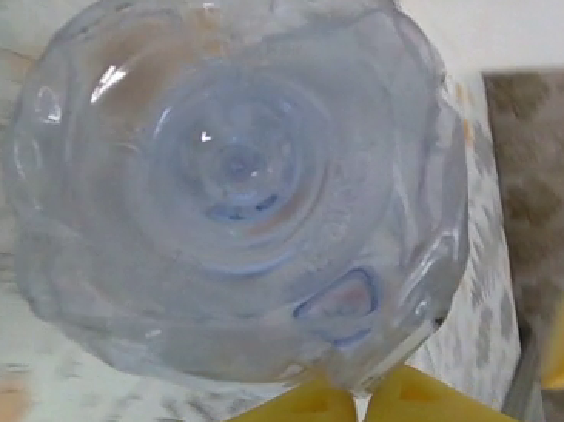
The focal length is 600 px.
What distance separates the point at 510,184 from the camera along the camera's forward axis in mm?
728

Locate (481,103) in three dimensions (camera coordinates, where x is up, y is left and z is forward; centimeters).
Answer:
(11.4, -21.1, 61.4)

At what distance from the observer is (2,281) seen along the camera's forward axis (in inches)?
7.35

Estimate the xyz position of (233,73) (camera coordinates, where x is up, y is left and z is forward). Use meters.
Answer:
(0.025, 0.008, 0.107)

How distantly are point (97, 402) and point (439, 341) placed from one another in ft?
1.106

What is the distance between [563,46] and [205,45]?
374 mm

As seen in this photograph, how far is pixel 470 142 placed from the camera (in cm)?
57.7

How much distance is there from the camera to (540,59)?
426 mm

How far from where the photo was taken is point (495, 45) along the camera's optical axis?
42.8 cm

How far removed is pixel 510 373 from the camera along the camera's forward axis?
2.245 feet

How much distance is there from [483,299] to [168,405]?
432 mm

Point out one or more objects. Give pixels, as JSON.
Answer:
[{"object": "clear bottle", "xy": [236, 173]}]

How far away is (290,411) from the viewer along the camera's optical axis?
3.11 inches

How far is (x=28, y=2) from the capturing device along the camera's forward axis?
0.194 meters
